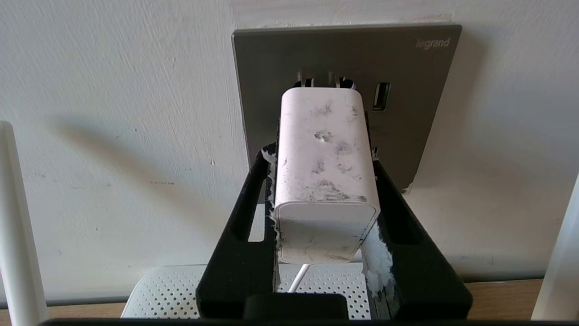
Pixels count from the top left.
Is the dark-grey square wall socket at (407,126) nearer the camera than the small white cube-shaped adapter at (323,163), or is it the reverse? small white cube-shaped adapter
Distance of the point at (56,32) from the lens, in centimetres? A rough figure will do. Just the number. 11
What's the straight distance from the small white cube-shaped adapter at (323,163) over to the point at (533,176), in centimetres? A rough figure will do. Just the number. 15
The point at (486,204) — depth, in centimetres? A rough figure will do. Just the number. 18
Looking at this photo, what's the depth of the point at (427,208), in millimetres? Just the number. 180
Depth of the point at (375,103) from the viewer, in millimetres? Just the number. 126
